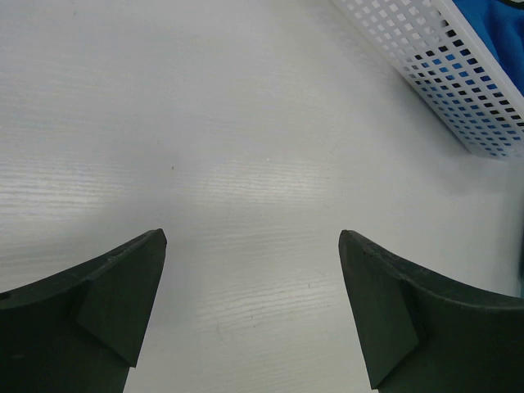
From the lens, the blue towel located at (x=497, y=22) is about 15.1 inches away.
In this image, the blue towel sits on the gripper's right.
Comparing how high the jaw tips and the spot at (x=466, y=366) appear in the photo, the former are higher.
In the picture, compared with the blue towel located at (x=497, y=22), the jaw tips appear lower.
